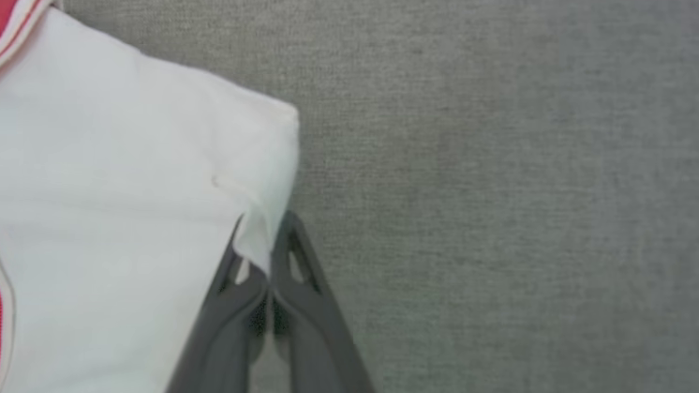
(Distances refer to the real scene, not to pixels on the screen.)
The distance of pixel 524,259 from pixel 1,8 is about 19.0cm.
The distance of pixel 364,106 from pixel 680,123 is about 10.0cm.
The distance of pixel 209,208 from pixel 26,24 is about 8.8cm.
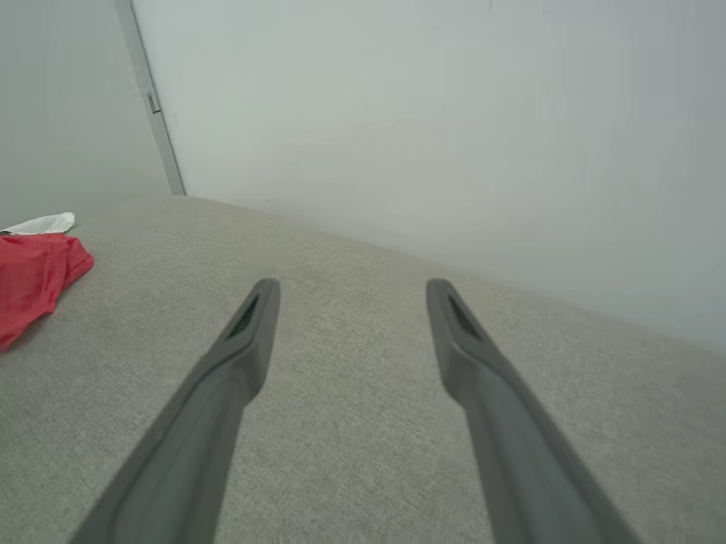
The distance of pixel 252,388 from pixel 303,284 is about 27.0cm.
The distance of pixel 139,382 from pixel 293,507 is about 14.3cm.
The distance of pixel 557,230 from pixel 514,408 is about 45.8cm.
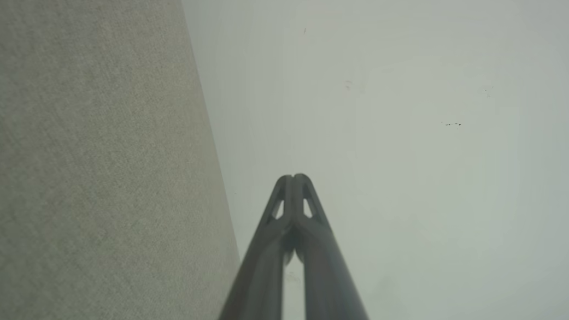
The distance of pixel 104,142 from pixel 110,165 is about 1.7cm.
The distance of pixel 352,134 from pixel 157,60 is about 45.6cm.
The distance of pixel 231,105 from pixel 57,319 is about 49.3cm.
